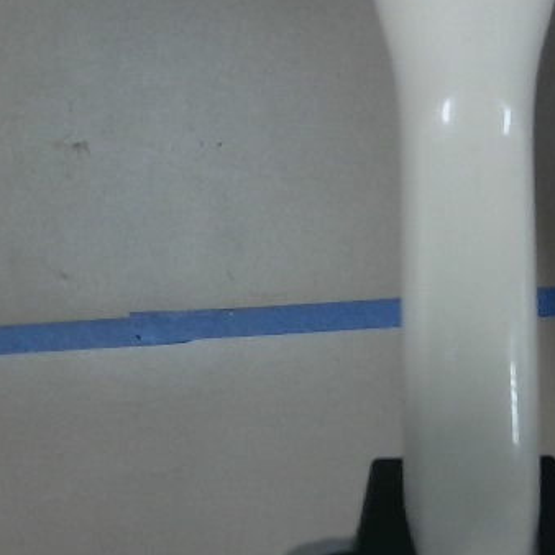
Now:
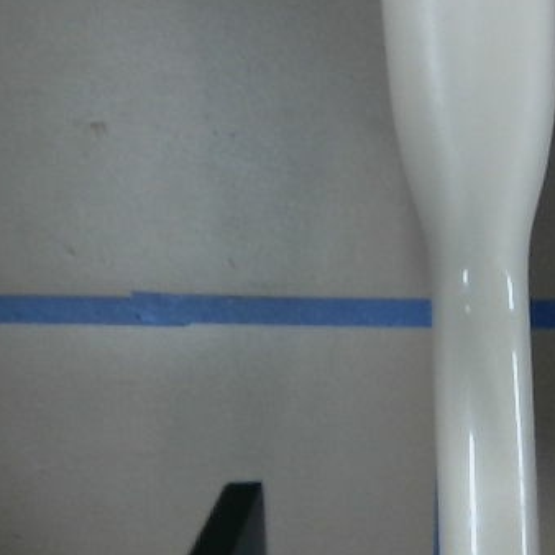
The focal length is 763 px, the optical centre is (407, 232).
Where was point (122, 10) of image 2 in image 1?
[92, 23]
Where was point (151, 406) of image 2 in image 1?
[161, 426]
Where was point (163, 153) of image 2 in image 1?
[149, 168]
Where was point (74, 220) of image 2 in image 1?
[64, 245]
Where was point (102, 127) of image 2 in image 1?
[84, 146]
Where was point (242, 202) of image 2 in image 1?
[235, 212]
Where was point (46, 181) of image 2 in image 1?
[31, 207]
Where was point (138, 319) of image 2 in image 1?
[140, 340]
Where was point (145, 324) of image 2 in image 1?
[147, 344]
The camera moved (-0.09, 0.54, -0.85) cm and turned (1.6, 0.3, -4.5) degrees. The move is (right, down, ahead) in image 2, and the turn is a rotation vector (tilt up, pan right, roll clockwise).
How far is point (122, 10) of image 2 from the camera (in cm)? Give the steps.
In image 1: (92, 23)
Lens distortion: small
Without the rotation = (92, 23) rotated by (-1.6, -0.3, 4.5) degrees = (106, 21)
Disparity in x = 106 - 122 = -16 px
Pixels from centre = 106 - 407 = -301 px
Depth = (focal length * move right - pixels from centre * move ahead) / disparity = (763 * (-0.09) - (-301) * (-0.85)) / (-16) = (-68.67 - 255.85) / (-16) = -324.52 / (-16) = 20.3 cm
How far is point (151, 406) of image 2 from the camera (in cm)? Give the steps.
In image 1: (161, 426)
Lens distortion: small
Without the rotation = (161, 426) rotated by (-1.6, -0.3, 4.5) degrees = (139, 429)
Disparity in y = 429 - 406 = 23 px
Pixels from centre = 429 - 232 = 197 px
Depth = (focal length * move down - pixels from centre * move ahead) / disparity = (763 * 0.54 - 197 * (-0.85)) / 23 = (412.02 - (-167.45)) / 23 = 579.47 / 23 = 25.2 cm
